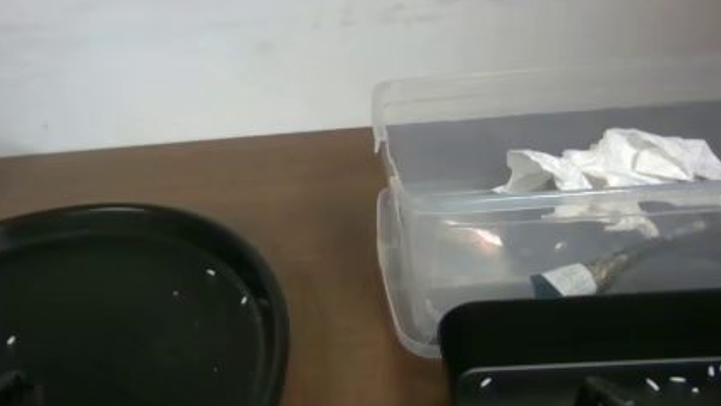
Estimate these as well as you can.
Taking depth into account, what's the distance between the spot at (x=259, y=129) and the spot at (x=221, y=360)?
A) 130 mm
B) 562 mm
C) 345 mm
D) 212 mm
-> C
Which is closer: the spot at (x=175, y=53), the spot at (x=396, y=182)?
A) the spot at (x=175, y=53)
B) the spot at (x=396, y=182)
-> B
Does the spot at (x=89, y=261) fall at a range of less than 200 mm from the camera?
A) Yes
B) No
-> B
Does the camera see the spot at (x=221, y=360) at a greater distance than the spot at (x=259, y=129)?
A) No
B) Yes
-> A
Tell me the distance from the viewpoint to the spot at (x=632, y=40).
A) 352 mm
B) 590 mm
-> B
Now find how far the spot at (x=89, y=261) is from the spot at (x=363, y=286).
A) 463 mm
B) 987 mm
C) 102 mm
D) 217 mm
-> D
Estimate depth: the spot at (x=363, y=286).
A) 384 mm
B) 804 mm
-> A
